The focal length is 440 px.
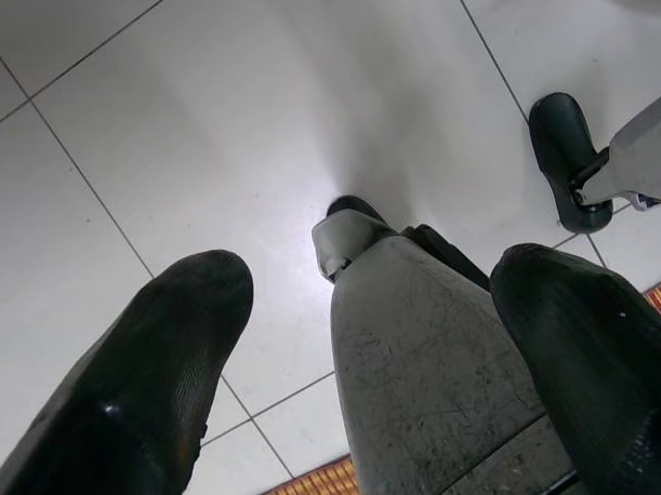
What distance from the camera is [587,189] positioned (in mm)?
555

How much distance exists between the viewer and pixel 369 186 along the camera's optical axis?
605 millimetres

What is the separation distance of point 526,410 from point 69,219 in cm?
69.1

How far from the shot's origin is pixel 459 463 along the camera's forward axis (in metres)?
0.094

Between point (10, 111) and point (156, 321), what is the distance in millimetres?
704

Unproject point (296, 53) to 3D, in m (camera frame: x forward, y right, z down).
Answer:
(0.571, -0.044, -0.253)

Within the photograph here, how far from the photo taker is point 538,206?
61.1 centimetres

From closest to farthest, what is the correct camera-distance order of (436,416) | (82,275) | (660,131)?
1. (436,416)
2. (660,131)
3. (82,275)

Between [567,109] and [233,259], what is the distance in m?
0.604

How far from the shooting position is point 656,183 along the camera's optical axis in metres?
0.384

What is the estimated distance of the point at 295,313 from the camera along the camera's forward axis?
0.654 metres

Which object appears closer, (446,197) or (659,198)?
(659,198)

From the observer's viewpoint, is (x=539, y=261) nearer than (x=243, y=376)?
Yes

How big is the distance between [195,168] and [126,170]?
100 millimetres

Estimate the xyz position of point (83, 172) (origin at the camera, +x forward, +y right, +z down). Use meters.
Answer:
(0.622, -0.348, -0.106)

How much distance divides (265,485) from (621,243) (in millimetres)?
662

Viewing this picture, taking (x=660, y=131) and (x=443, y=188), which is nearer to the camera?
(x=660, y=131)

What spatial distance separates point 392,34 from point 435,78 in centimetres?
8.1

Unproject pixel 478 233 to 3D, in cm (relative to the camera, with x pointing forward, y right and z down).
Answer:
(61.8, 20.9, -1.9)

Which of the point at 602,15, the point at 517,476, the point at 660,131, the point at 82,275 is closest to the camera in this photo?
the point at 517,476

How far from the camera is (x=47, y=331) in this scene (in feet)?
2.219

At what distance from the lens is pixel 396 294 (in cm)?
16.5

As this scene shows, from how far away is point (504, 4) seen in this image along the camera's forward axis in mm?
562
